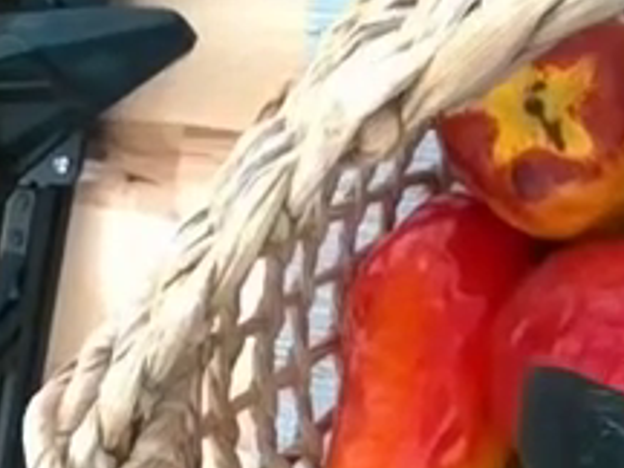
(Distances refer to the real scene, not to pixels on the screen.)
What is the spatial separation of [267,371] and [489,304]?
70mm

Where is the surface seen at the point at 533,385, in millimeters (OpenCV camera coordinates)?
(25, 17, 113)

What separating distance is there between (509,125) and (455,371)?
7.6 centimetres

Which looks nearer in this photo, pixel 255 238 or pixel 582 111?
pixel 255 238

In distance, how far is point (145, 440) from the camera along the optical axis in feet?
0.54

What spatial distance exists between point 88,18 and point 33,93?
2.6cm

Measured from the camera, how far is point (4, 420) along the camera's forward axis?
1.560 feet

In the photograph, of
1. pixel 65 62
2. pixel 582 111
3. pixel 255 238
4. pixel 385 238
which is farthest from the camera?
pixel 385 238

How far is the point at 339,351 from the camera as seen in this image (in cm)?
31.7

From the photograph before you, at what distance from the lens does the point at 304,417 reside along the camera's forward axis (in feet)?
1.01

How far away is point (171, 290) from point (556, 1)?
71 millimetres

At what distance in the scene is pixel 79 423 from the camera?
0.16m

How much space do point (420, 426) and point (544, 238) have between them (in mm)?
66

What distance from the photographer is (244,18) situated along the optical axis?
431 mm

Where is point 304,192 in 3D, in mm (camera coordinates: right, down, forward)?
(-2, -6, 132)

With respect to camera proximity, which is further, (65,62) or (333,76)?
(65,62)

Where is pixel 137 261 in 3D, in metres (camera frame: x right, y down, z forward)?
(-0.086, 0.014, 0.451)

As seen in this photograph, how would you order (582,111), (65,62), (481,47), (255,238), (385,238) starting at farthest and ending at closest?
(385,238), (582,111), (65,62), (255,238), (481,47)

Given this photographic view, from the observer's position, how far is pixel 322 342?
1.051ft

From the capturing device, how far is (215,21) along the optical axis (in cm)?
43.9

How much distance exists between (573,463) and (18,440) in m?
0.43

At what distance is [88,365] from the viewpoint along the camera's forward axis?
17.2 centimetres
